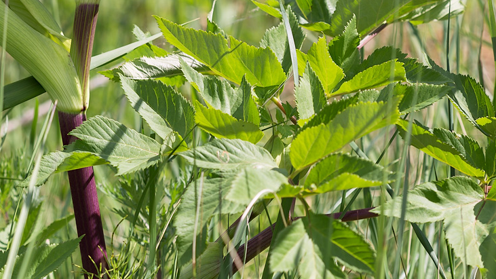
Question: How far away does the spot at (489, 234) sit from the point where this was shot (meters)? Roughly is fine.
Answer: Approx. 0.71m

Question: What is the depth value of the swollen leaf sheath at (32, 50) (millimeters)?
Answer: Approx. 754mm

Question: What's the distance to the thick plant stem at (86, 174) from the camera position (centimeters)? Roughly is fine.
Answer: Approx. 79cm

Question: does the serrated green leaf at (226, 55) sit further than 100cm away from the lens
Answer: No

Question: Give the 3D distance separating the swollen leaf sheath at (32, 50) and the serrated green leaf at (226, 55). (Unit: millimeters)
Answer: Approx. 154mm

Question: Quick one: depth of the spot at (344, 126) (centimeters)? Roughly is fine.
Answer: Approx. 68cm

